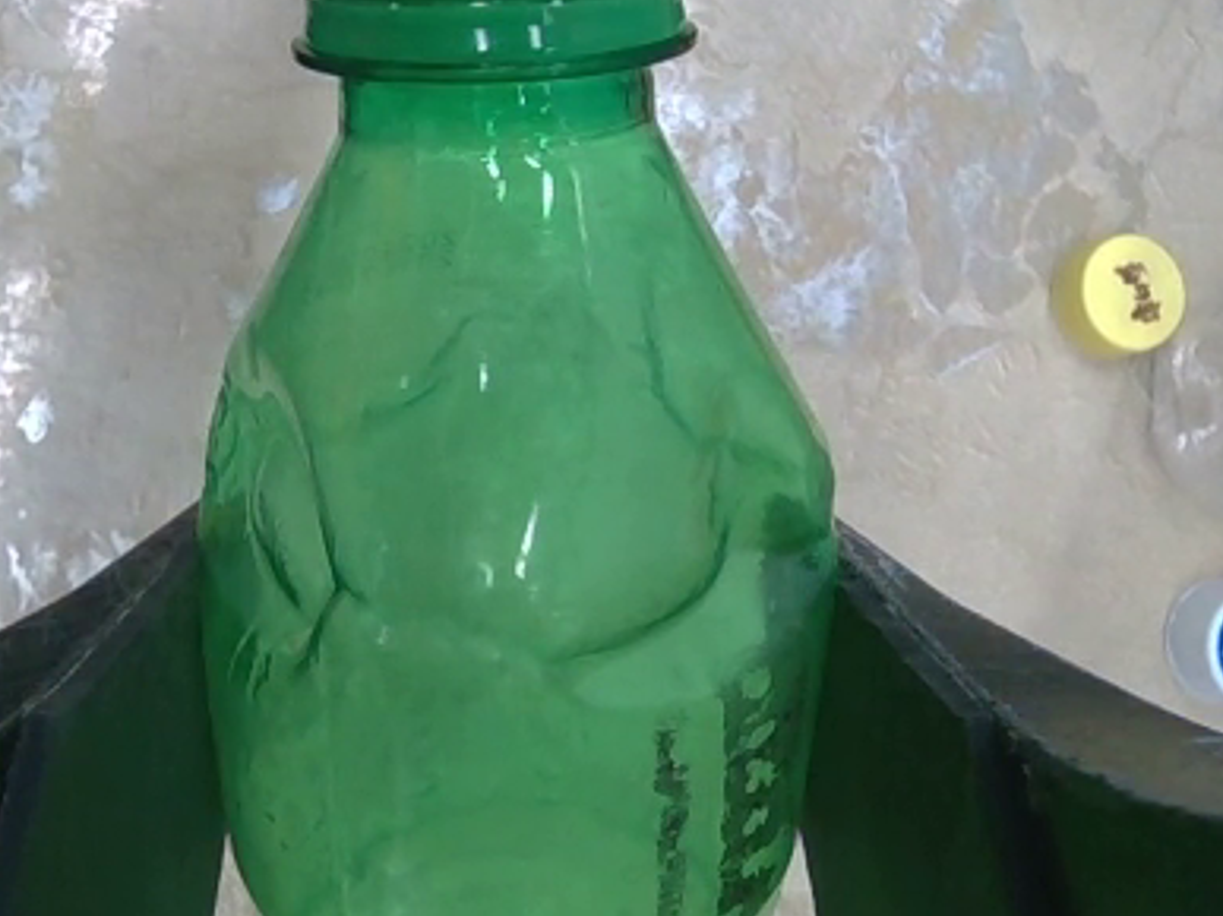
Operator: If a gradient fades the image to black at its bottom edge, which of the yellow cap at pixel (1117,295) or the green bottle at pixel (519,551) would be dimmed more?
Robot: the green bottle
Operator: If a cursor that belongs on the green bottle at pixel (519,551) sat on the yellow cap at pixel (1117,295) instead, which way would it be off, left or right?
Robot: right
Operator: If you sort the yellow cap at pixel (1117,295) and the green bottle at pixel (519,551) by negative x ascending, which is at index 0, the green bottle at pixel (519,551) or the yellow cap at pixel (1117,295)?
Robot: the yellow cap
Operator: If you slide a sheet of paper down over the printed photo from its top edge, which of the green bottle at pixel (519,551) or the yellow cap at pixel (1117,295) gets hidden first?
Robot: the yellow cap
